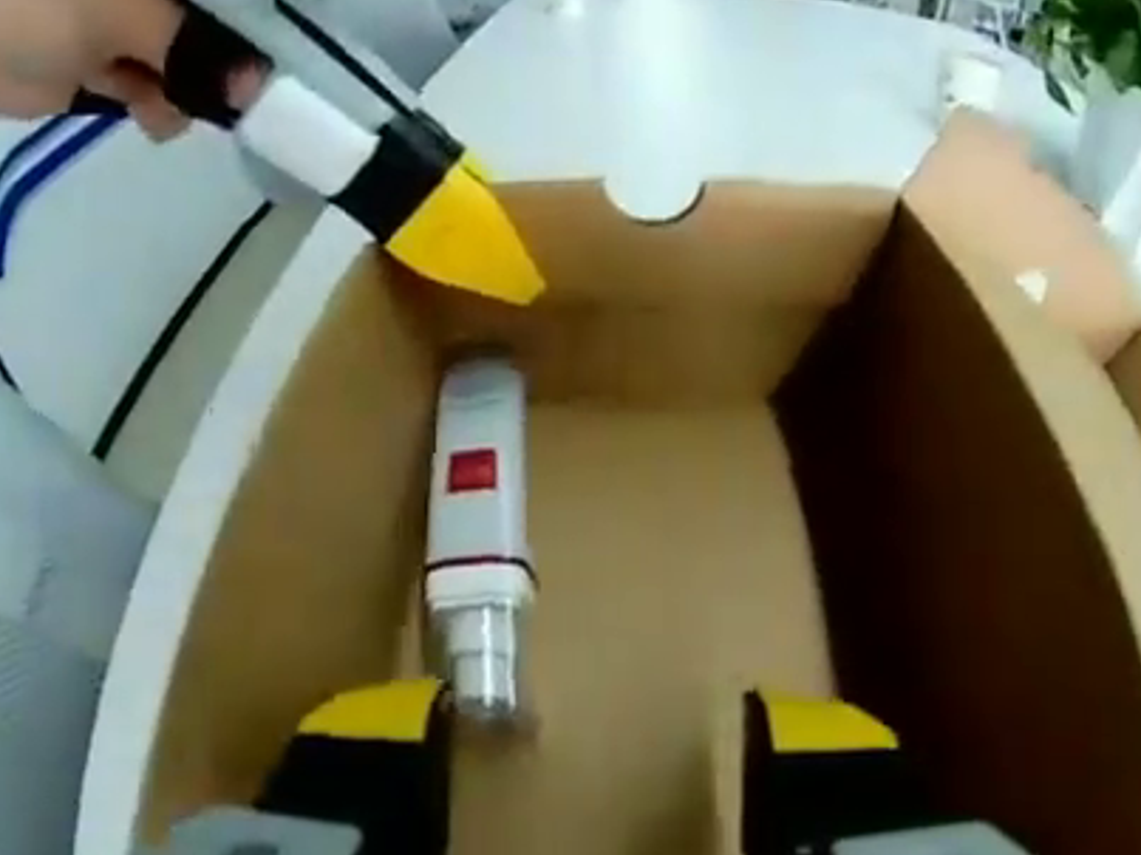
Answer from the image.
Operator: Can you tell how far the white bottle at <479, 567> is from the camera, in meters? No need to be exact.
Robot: 0.15
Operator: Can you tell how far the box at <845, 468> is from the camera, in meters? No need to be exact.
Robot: 0.19
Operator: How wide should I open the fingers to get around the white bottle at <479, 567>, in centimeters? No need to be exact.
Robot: 3
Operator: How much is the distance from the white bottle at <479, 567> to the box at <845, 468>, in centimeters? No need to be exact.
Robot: 12
